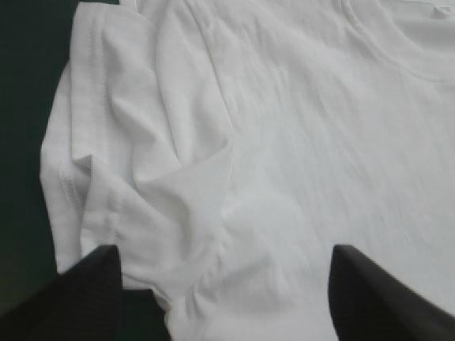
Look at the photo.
From the camera's perspective, if the gripper moves sideways to knock the neckline @ <402, 47> aside, is the gripper side farthest from the neckline @ <402, 47> its right or left?
[A] right
[B] left
Answer: B
Would the white T-shirt @ <315, 134> be on the right or left hand side of a person looking over the camera's shoulder?
[A] left
[B] right
Answer: B
If the gripper's lateral error is its position minus the neckline @ <402, 47>'s, with leftward positive in the camera view, is that error positive or negative?
[A] positive
[B] negative
Answer: A
